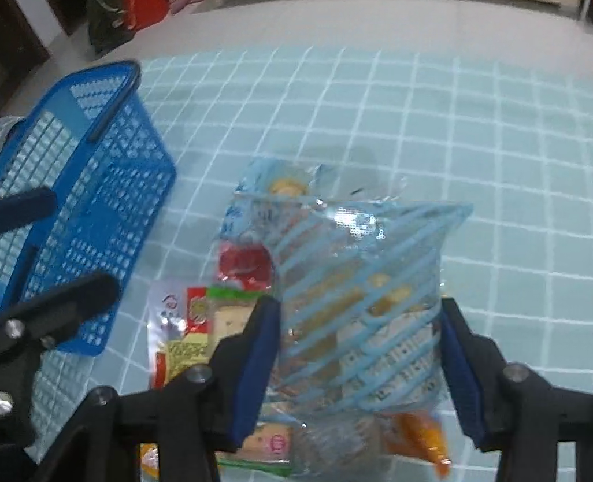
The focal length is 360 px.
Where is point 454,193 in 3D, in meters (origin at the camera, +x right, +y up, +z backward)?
(0.119, 0.035, -0.248)

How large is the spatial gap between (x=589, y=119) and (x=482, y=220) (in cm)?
17.2

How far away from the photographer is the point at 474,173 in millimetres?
249

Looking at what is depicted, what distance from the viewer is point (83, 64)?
1.58 m

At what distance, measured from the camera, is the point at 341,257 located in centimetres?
10.3

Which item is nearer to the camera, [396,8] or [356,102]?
[356,102]

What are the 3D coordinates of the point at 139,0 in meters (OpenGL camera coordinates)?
(-0.876, 1.183, -1.389)

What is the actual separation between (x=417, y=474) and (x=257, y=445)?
0.10 meters

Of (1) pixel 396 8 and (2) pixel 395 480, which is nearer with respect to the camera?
(2) pixel 395 480

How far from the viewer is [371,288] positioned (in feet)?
0.34

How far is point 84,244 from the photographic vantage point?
1.084 feet

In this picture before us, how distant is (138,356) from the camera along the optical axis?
0.853ft

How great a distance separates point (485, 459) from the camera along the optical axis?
165 millimetres

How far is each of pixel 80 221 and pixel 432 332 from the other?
1.254 feet

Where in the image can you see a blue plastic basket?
(71,197)

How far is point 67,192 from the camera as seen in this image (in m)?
0.20

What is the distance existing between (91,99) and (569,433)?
415 millimetres

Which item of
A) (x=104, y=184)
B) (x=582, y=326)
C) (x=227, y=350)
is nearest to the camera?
(x=227, y=350)

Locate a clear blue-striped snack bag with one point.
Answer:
(360, 307)
